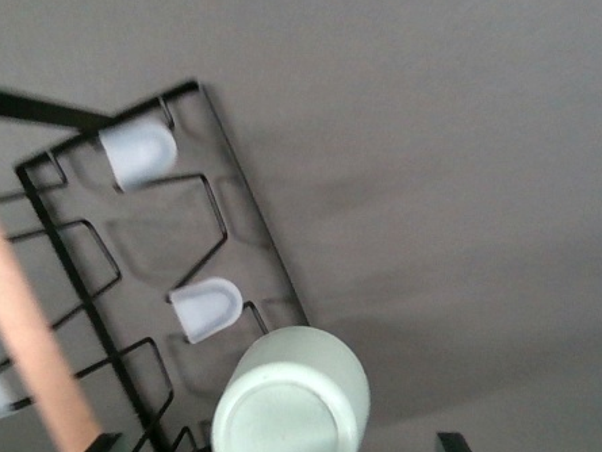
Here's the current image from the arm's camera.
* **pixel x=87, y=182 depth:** 13.3 inches
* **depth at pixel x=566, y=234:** 13.2 inches
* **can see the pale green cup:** Yes
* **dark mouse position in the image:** Not found
